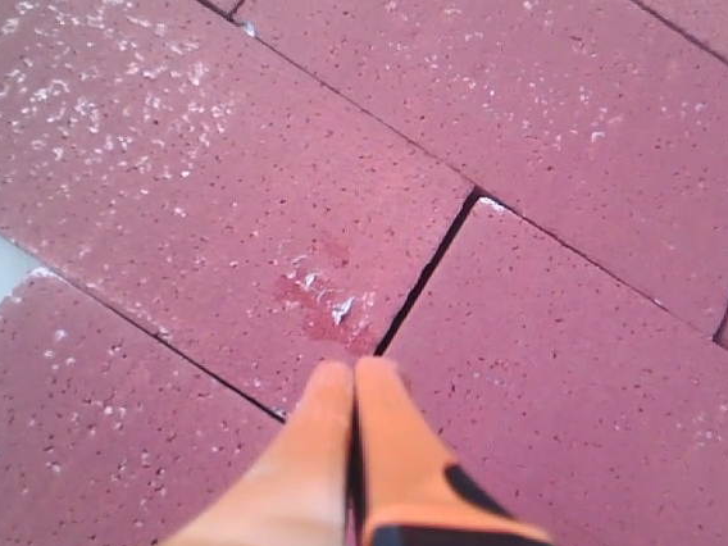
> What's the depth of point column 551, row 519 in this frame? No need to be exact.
I'd say 9 inches.
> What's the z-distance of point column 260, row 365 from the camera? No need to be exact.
About 9 inches.
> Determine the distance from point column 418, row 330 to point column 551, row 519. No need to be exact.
Close to 3 inches.
